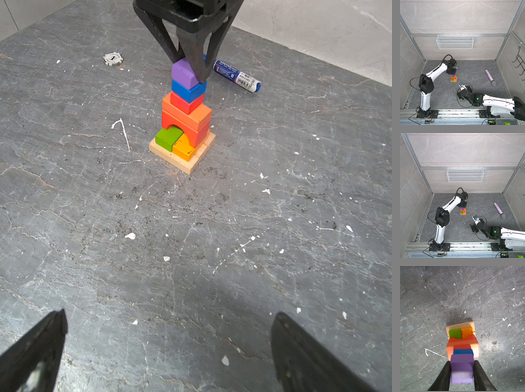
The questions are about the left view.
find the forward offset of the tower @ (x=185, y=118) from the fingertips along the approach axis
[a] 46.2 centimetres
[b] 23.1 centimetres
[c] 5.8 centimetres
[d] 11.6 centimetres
[b] 23.1 centimetres
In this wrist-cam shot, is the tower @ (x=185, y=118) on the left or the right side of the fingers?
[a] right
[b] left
[a] right
